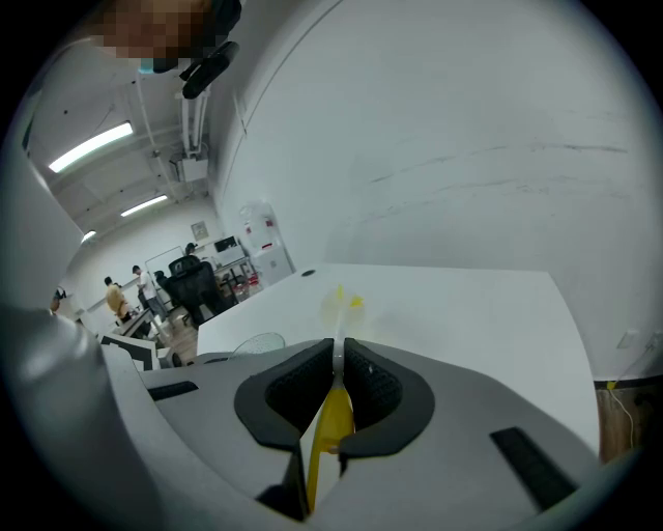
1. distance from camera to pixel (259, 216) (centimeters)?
The camera sees pixel (259, 216) at a depth of 136 cm.
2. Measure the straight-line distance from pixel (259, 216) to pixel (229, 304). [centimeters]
The straight-line distance between pixel (259, 216) and pixel (229, 304) is 95 cm.
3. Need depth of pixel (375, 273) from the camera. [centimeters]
Along the camera's viewing axis, pixel (375, 273) is 50 cm out.
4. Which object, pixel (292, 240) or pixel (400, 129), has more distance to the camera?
Of pixel (292, 240) and pixel (400, 129), the more remote from the camera is pixel (292, 240).
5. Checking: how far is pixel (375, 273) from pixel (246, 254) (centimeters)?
The segment joining pixel (375, 273) and pixel (246, 254) has a length of 297 cm.
